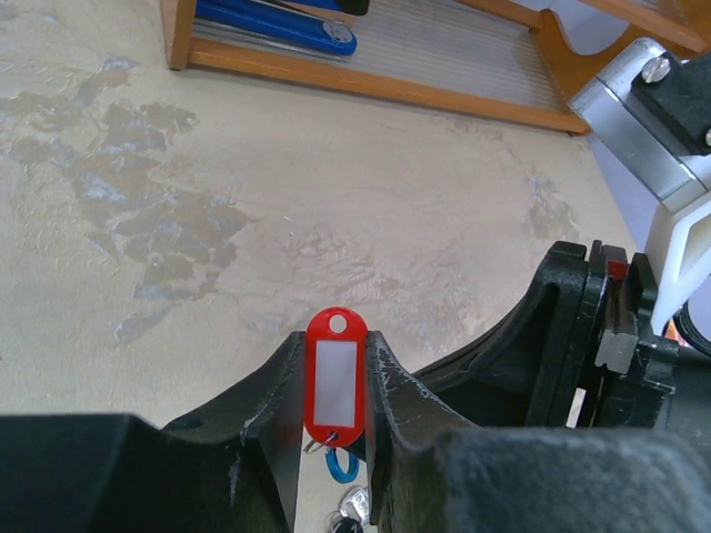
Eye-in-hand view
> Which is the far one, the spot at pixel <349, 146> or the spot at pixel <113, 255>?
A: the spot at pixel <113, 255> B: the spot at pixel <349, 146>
B
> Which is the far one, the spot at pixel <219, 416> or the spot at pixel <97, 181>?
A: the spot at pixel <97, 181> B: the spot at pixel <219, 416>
A
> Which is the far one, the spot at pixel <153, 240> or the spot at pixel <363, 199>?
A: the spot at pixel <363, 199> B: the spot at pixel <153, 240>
A
